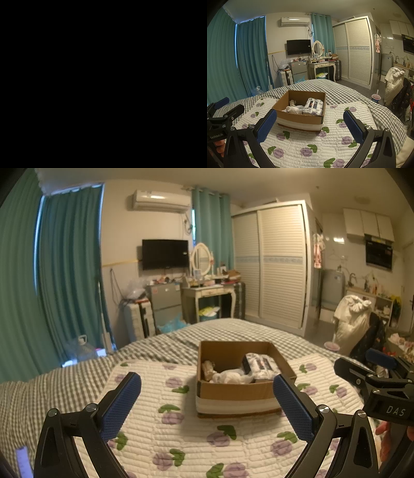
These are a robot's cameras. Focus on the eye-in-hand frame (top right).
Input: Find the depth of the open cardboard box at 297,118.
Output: About 0.282 m
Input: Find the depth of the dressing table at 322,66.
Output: About 2.165 m
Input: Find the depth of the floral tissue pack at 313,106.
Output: About 0.353 m
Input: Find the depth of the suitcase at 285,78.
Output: About 1.827 m
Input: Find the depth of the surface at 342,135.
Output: About 0.263 m
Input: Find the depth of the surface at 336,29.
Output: About 2.176 m
